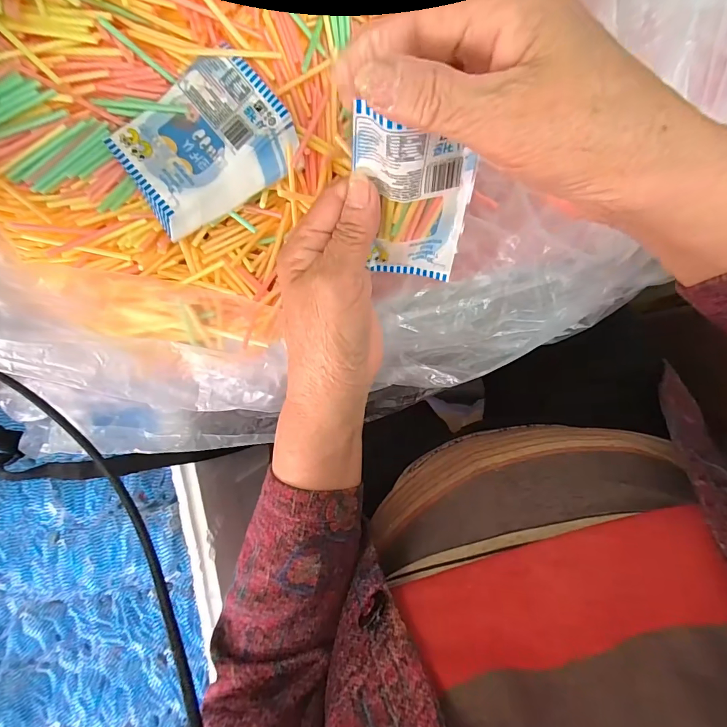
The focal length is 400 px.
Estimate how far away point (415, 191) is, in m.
0.21
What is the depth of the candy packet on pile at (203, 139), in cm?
26.0
